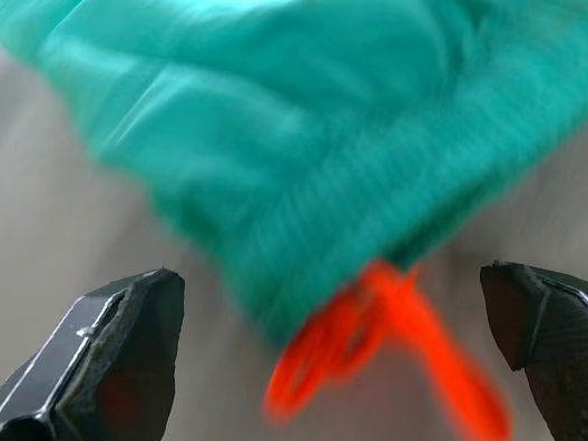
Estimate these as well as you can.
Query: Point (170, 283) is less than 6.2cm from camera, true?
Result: no
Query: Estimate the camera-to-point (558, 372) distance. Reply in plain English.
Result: Measured from the camera, point (558, 372) is 7.4cm away.
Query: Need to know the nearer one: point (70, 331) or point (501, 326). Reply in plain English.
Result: In the depth comparison of point (70, 331) and point (501, 326), the closer one is point (70, 331).
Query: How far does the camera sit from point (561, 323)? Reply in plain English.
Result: Point (561, 323) has a depth from the camera of 7.3cm.
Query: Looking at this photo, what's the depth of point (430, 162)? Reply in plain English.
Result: Point (430, 162) is at a depth of 9.0cm.
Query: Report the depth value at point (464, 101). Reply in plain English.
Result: From the viewpoint of this photo, point (464, 101) is 9.3cm away.
